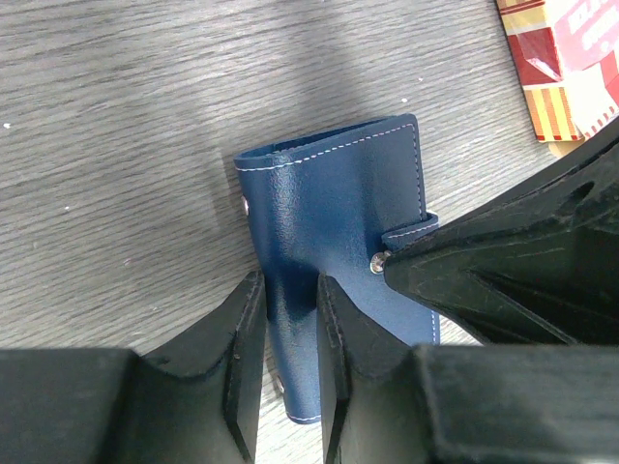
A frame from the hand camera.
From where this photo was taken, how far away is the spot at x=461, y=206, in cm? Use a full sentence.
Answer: The distance from the camera to the spot at x=461, y=206 is 20.2cm.
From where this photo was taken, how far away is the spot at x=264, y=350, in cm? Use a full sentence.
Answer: The distance from the camera to the spot at x=264, y=350 is 15.5cm.
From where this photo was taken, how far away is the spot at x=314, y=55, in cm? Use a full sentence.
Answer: The distance from the camera to the spot at x=314, y=55 is 14.8cm.
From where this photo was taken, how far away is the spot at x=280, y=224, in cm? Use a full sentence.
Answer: The distance from the camera to the spot at x=280, y=224 is 13.5cm.
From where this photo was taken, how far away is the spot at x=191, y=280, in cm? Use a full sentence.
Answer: The distance from the camera to the spot at x=191, y=280 is 14.2cm.
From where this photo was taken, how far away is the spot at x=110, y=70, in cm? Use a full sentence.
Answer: The distance from the camera to the spot at x=110, y=70 is 11.7cm.
